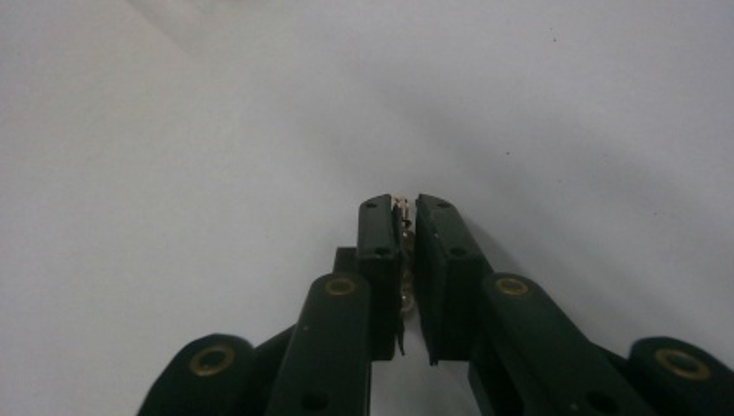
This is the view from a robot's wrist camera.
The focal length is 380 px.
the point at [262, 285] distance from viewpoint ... 11.7 centimetres.
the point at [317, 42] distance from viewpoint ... 14.3 centimetres.
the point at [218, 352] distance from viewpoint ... 5.9 centimetres.
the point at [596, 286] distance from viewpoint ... 10.7 centimetres.
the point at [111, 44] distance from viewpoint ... 15.3 centimetres.
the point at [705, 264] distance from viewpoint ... 10.6 centimetres.
